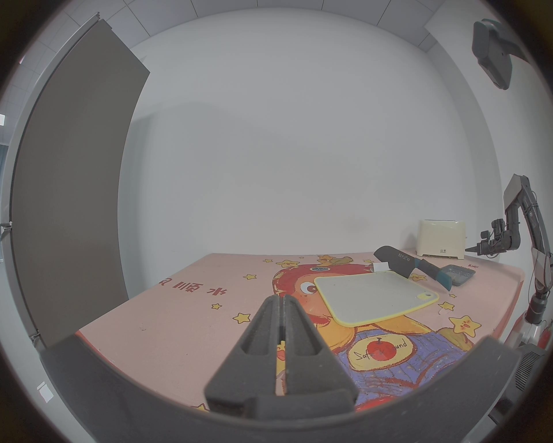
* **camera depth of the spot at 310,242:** 63.8 cm
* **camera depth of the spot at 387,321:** 18.1 cm
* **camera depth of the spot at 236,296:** 29.3 cm
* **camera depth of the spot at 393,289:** 27.5 cm
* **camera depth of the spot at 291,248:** 63.8 cm
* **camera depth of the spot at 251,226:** 63.6 cm
